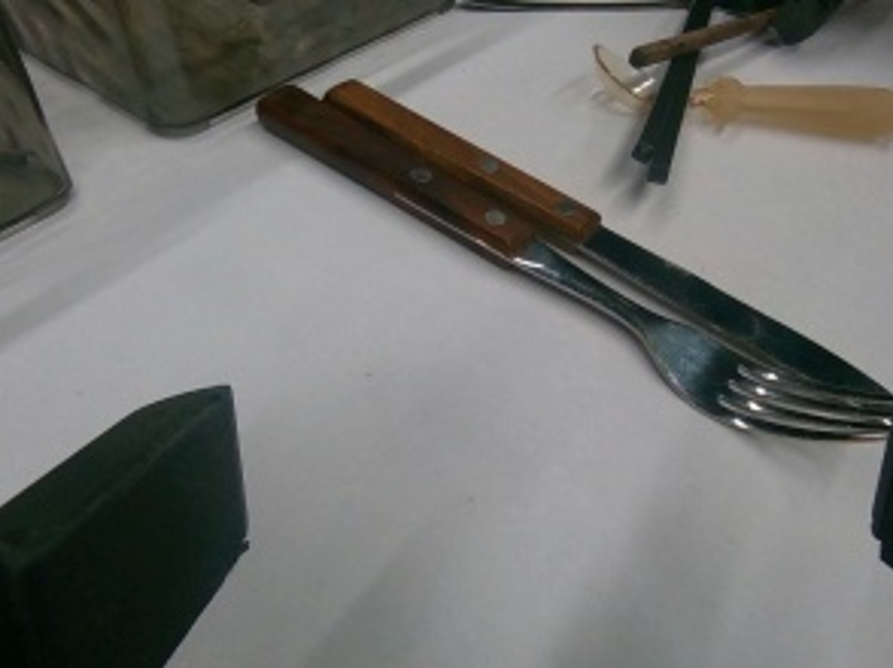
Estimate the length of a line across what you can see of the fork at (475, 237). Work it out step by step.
Actual size ≈ 19.0 cm
Opposite edges: (269, 128), (857, 439)
Size in pixels = √((857 - 269)² + (439 - 128)²) = 665 px
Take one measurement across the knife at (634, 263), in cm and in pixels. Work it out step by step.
Actual size ≈ 17.5 cm
Opposite edges: (336, 85), (841, 387)
Size in pixels = √((841 - 336)² + (387 - 85)²) = 588 px
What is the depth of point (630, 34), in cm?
28.9
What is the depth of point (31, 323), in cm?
15.4
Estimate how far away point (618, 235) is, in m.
0.192
